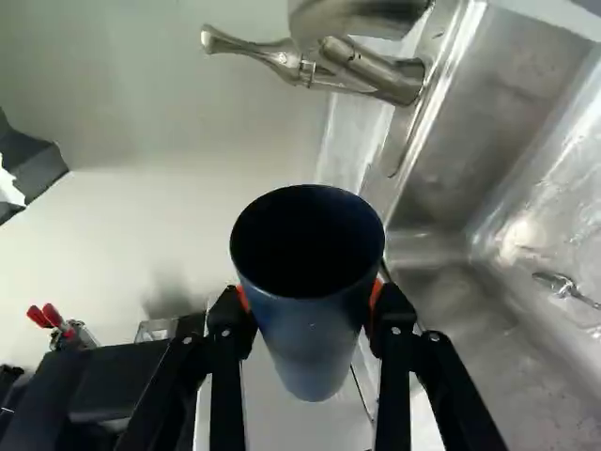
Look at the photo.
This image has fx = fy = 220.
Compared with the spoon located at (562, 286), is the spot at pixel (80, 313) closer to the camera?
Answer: Nope
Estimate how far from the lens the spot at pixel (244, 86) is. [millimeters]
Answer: 353 mm
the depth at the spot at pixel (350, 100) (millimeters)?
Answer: 374 mm
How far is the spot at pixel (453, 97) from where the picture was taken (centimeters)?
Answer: 27.4 cm
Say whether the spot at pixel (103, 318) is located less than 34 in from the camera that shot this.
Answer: Yep
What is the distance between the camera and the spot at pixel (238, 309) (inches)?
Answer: 5.2 in
